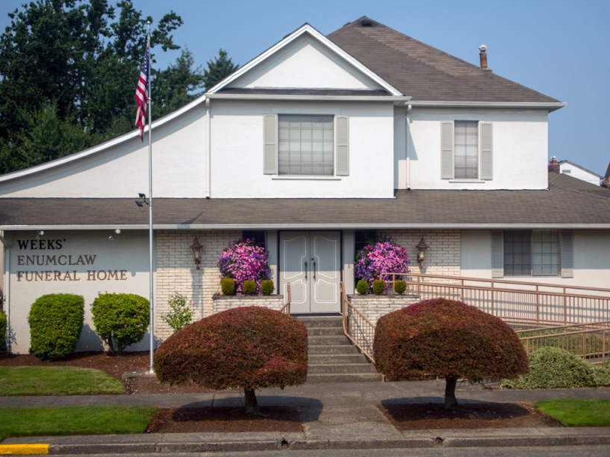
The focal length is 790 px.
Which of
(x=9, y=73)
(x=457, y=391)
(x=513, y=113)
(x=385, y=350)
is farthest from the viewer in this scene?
(x=9, y=73)

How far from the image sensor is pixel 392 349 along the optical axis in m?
11.8

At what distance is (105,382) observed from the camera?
1472 cm

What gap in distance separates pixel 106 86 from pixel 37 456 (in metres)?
34.6

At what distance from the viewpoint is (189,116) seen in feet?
64.4

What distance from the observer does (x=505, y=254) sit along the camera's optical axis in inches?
790

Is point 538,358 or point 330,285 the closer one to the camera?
point 538,358

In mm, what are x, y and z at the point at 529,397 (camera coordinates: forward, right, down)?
(13945, 4009, 3011)

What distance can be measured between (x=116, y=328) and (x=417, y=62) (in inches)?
481

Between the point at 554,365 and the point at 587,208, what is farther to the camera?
the point at 587,208

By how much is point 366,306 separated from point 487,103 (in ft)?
22.8

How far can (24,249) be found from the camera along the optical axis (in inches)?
720

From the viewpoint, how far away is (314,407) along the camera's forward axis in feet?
43.0

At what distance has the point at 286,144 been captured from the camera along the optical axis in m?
19.9

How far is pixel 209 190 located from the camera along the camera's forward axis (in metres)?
19.6

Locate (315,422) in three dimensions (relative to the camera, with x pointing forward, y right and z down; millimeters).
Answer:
(12036, 156, 2961)

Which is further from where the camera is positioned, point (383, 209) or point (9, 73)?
point (9, 73)

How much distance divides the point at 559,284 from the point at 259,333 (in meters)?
10.6

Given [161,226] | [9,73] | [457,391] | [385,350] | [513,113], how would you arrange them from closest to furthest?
[385,350]
[457,391]
[161,226]
[513,113]
[9,73]

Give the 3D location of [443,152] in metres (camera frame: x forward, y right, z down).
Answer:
(21.03, 3.73, -2.04)

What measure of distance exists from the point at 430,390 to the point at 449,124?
8655 millimetres

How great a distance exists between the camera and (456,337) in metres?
11.7

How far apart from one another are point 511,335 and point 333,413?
10.2 feet
